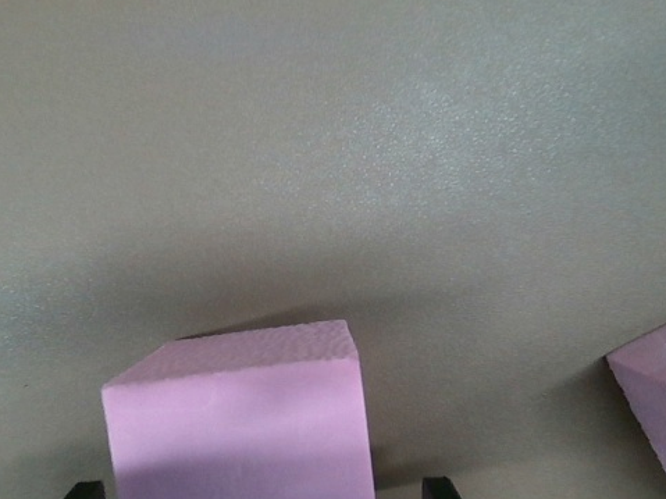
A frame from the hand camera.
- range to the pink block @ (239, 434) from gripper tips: 5.1 centimeters
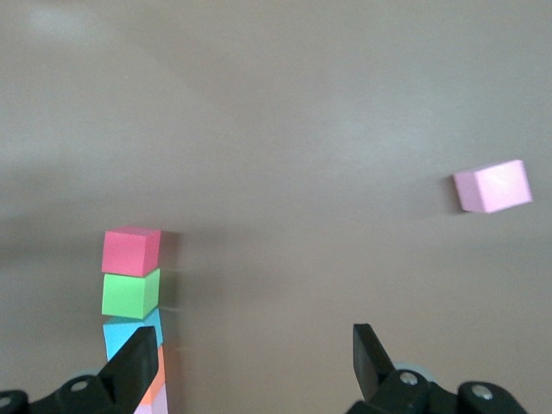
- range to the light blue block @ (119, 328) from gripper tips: 39.7 centimeters
